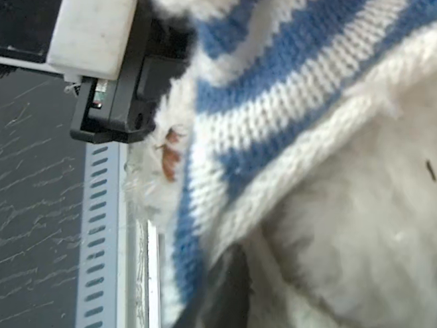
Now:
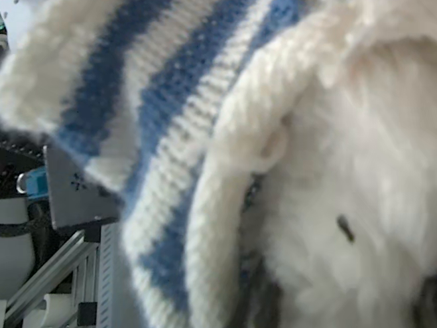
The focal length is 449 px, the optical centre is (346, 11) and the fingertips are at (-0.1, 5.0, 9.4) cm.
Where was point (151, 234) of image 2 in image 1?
[254, 133]
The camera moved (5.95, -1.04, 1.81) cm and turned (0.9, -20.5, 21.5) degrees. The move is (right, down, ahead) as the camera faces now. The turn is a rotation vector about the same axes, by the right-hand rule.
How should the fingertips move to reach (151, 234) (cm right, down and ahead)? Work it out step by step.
Same point in image 1: (254, 133)
Lens distortion: small
Corrected for the turn = (254, 133) rotated by (-0.9, 20.5, -21.5) degrees = (466, 137)
Disparity in x = 466 - 151 = 315 px
Pixels from centre = 466 - 346 = 120 px
Depth = (focal length * move right - pixels from centre * move ahead) / disparity = (449 * 5.95 - 120 * 1.81) / 315 = (2671.55 - 217.2) / 315 = 2454.35 / 315 = 7.8 cm
Right of the camera ~ -3.4 cm
Down from the camera ~ 3.6 cm
From the fingertips = (right, down, depth) - fingertips = (-3.4, 3.6, 7.8) - (-0.1, 5.0, 9.4) = (-3.3, -1.4, -1.6) cm
Between the fingers? no
